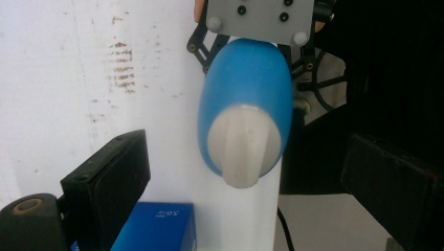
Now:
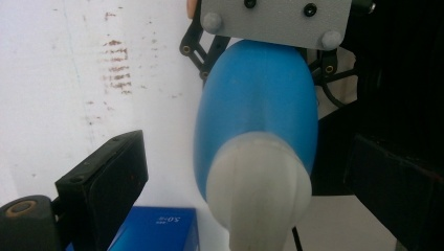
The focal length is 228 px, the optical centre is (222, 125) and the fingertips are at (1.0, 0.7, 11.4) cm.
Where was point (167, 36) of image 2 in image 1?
[170, 39]
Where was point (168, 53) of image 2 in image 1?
[170, 55]
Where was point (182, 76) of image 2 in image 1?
[183, 77]
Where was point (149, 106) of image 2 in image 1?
[151, 104]
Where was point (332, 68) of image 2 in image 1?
[312, 65]
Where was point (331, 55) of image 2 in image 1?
[311, 55]
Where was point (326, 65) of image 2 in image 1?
[307, 63]
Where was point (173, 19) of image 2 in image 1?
[176, 24]
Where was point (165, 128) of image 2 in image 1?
[166, 125]
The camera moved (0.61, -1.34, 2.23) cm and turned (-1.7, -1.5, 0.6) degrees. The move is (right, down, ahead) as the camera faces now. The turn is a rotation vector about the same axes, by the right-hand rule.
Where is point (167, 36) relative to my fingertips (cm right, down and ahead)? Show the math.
Match in image 1: (170, 39)
Lens distortion: small
Without the rotation = (170, 39) rotated by (1.7, 1.5, -0.6) degrees = (175, 32)
Disparity in x = 175 − 167 = 8 px, too small to triangulate
Depth ≈ 30.8 cm
Right of the camera ≈ -7.5 cm
Down from the camera ≈ -12.2 cm
From the fingertips = (right, down, depth) − fingertips = (-7.5, -12.2, 30.8) − (1.0, 0.7, 11.4) = (-8.5, -12.9, 19.4) cm
Would closing now pinch that exact spot? no
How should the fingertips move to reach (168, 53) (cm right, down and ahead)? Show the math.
Match in image 1: (170, 55)
Lens distortion: small
Without the rotation = (170, 55) rotated by (1.7, 1.5, -0.6) degrees = (175, 48)
Disparity in x = 175 − 168 = 7 px, too small to triangulate
Depth ≈ 31.5 cm
Right of the camera = (x − centre x) × depth / focal length = (168 − 222) × 31.5 / 228 = -7.5 cm
Down from the camera = (y − centre y) × depth / focal length = (53 − 125) × 31.5 / 228 = -9.9 cm
From the fingertips = (right, down, depth) − fingertips = (-7.5, -9.9, 31.5) − (1.0, 0.7, 11.4) = (-8.5, -10.6, 20.1) cm
Would closing now pinch that exact spot? no
